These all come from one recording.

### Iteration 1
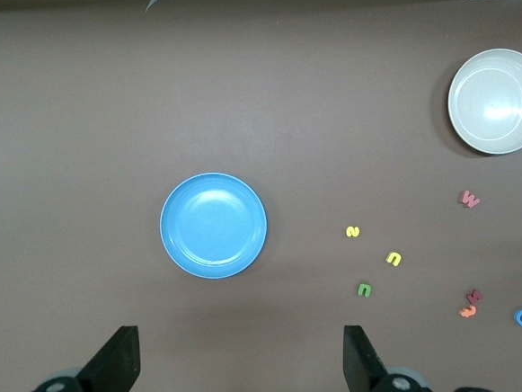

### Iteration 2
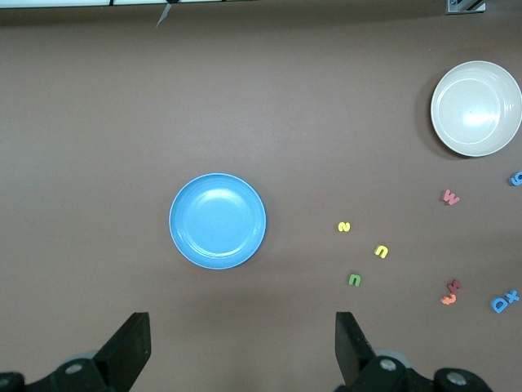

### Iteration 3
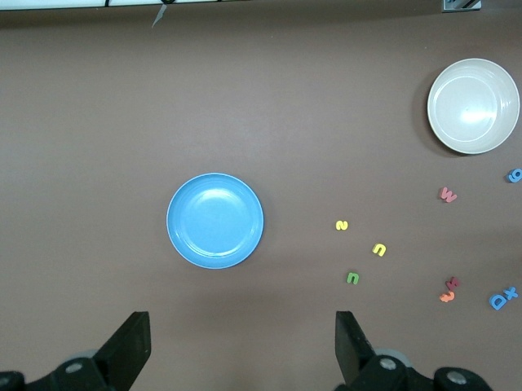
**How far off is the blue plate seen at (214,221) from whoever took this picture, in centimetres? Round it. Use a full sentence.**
The depth at the blue plate seen at (214,221) is 67 cm.

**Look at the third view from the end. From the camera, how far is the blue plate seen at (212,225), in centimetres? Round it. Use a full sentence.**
Along the camera's viewing axis, the blue plate seen at (212,225) is 67 cm out.

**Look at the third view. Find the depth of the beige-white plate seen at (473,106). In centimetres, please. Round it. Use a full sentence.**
The range from the camera to the beige-white plate seen at (473,106) is 67 cm.

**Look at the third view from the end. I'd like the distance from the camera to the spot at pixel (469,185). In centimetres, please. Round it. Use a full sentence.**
Along the camera's viewing axis, the spot at pixel (469,185) is 68 cm out.

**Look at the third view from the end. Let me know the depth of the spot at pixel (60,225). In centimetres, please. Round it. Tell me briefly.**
The depth of the spot at pixel (60,225) is 67 cm.

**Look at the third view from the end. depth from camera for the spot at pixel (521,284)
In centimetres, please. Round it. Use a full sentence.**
The image puts the spot at pixel (521,284) at a depth of 69 cm.

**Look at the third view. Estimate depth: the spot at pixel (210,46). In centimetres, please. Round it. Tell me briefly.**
The depth of the spot at pixel (210,46) is 65 cm.

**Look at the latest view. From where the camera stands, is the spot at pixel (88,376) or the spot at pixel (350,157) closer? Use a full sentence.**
In the depth comparison of the spot at pixel (88,376) and the spot at pixel (350,157), the closer one is the spot at pixel (88,376).

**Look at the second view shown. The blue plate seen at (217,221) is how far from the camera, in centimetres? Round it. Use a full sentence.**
From the look of it, the blue plate seen at (217,221) is 67 cm from the camera.

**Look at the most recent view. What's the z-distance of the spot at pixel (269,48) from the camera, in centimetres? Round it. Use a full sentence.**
The camera is separated from the spot at pixel (269,48) by 66 cm.

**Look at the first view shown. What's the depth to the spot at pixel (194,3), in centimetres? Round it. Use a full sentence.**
Measured from the camera, the spot at pixel (194,3) is 66 cm away.

